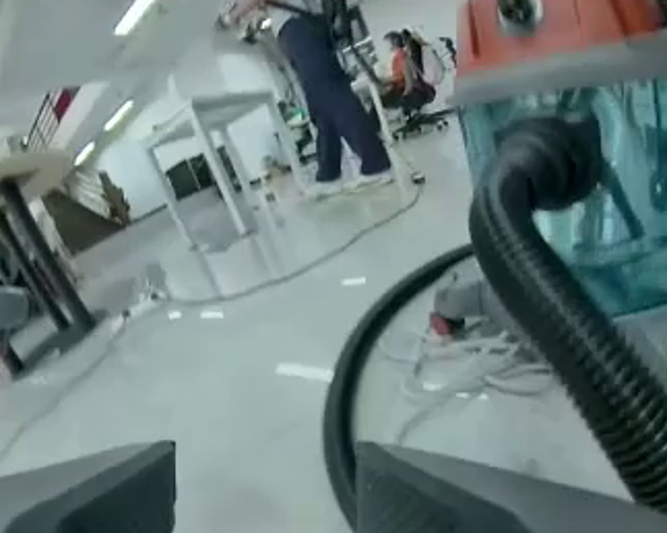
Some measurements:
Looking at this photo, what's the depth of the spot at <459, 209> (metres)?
about 1.013 metres
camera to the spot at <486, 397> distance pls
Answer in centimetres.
about 36.8 centimetres
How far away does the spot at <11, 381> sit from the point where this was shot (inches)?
about 33.5 inches
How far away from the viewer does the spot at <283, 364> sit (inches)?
about 21.9 inches
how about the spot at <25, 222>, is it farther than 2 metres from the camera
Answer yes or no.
no
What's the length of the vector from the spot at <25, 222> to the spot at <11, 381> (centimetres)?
about 72.2 centimetres
